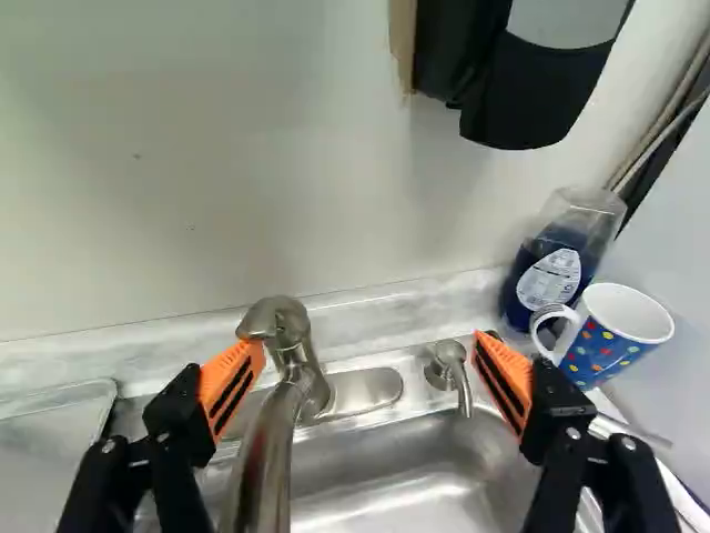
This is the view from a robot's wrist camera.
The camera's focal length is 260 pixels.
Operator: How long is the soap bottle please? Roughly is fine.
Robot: 0.22 m
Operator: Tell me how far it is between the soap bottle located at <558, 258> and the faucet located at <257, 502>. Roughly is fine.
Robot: 0.37 m
